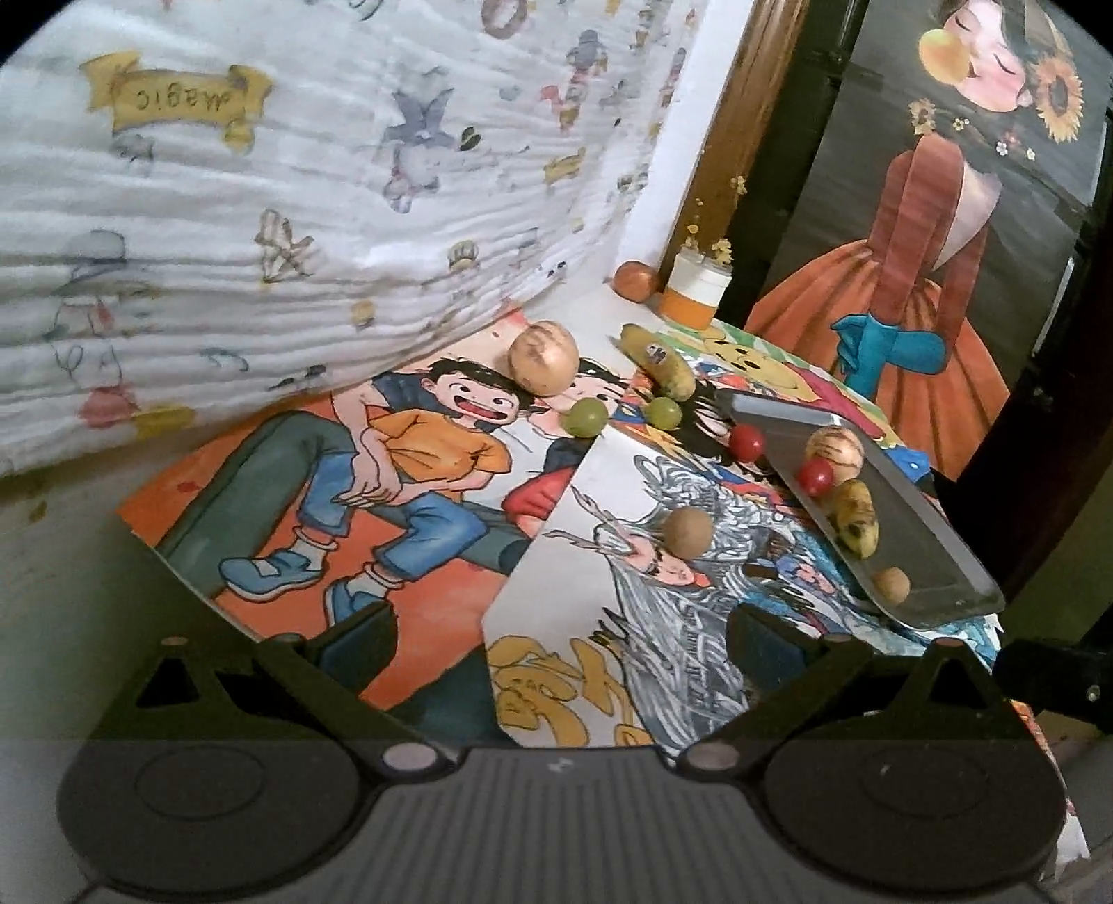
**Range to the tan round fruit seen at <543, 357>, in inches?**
About 13.2 in from the camera.

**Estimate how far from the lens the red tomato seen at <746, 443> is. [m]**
The red tomato seen at <746, 443> sits about 0.375 m away.

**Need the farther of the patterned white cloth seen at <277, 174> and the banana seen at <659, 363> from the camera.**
Looks like the banana.

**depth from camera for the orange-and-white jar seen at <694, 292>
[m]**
Roughly 0.647 m from the viewpoint.

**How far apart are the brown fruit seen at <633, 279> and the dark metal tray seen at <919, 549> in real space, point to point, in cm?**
Best guess: 51.8 cm.

